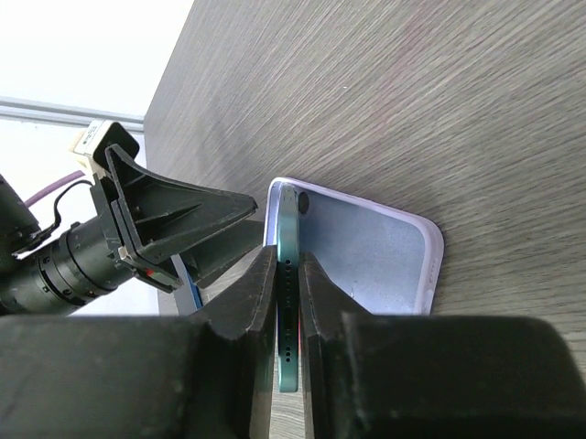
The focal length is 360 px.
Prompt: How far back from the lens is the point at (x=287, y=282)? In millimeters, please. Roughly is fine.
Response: Maybe 120 mm.

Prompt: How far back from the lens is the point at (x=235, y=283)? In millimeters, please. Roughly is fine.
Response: Maybe 105 mm.

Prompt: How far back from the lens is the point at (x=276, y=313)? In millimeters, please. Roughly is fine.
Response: Maybe 114 mm.

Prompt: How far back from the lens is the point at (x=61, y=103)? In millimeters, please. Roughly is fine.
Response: Maybe 653 mm.

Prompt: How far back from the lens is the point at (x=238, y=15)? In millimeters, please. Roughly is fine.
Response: Maybe 349 mm.

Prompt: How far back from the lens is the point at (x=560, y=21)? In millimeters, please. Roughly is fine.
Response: Maybe 130 mm.

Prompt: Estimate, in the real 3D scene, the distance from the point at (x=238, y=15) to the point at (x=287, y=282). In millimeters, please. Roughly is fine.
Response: Around 323 mm, point to point.

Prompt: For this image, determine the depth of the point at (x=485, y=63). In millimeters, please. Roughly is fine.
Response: That's 152 mm.

